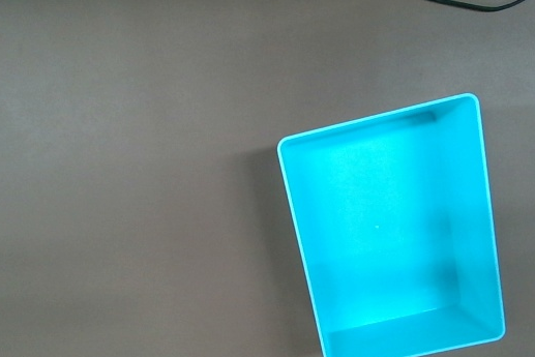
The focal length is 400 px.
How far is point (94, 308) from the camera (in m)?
0.63
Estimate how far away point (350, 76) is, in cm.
55.1
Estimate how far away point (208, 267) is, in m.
0.61
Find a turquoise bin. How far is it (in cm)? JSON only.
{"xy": [389, 187], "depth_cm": 58.0}
